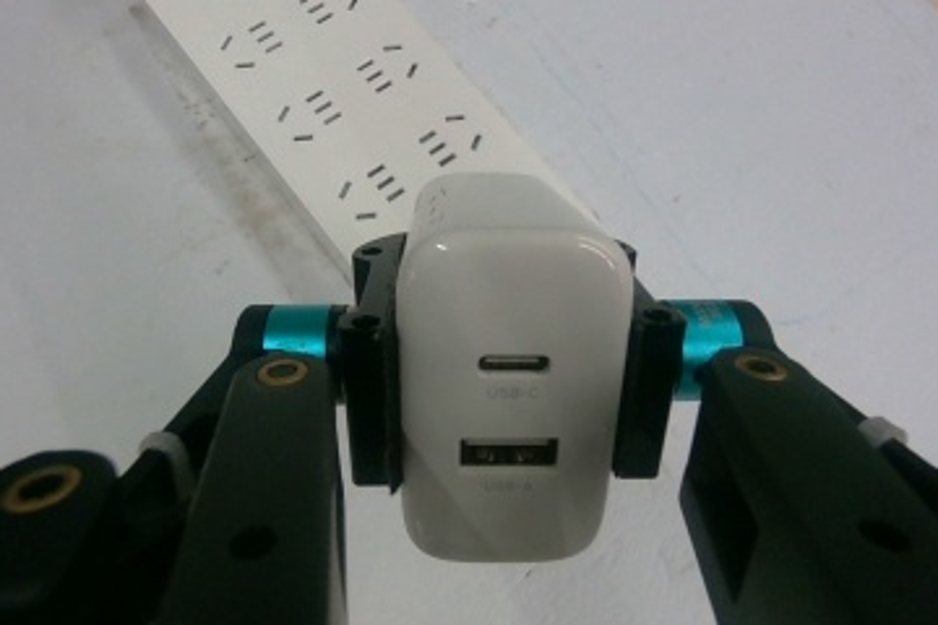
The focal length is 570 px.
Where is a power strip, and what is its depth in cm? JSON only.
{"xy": [360, 110], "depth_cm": 22.6}
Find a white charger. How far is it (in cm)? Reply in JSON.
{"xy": [514, 279], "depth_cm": 8.1}
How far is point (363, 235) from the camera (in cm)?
21.2
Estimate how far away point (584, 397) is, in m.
0.087
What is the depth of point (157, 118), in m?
0.254
